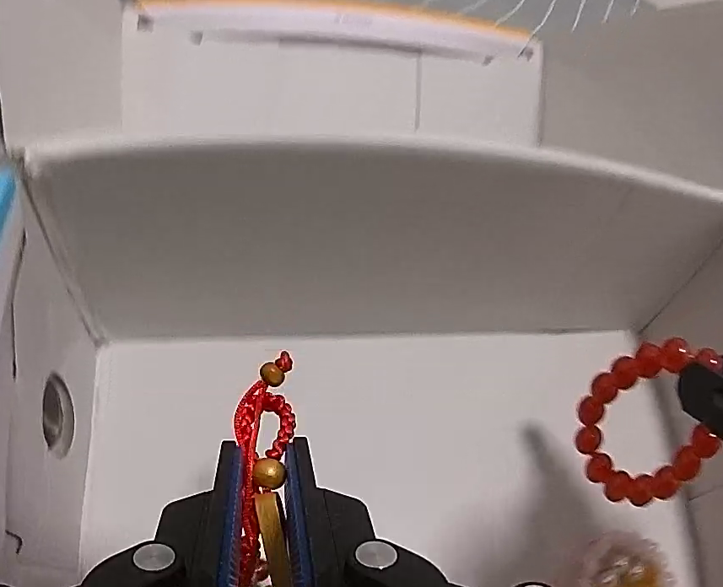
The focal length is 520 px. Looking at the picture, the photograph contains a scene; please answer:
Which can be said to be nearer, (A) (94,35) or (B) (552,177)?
(B) (552,177)

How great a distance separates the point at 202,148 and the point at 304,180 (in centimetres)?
3.7

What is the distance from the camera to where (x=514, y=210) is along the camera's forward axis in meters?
0.204

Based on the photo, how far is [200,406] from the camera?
8.88 inches

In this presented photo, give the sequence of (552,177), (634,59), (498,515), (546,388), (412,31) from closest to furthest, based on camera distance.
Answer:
(552,177) < (498,515) < (546,388) < (634,59) < (412,31)

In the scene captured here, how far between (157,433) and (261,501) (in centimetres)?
13.5

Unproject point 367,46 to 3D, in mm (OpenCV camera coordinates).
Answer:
(11, -192, 373)

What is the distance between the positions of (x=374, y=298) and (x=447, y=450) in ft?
0.264

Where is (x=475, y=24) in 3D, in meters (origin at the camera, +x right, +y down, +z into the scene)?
(0.105, -0.226, 0.393)

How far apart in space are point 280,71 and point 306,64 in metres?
0.021

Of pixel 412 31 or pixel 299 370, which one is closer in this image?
pixel 299 370

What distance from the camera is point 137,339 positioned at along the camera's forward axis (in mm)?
236

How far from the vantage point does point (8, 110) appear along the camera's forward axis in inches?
5.30

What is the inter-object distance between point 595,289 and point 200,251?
201 millimetres

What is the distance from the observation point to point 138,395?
22.2cm

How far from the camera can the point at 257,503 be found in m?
0.100

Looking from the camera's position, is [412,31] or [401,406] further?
[412,31]

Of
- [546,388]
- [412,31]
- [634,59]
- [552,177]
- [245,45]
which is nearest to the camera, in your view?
[552,177]

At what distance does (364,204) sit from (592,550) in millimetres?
199

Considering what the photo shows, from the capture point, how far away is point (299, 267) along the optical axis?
0.213 m

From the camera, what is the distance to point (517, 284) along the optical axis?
248 mm

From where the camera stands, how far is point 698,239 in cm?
23.4

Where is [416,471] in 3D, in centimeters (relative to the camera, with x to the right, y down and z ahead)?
(2.7, 8.1, 23.0)
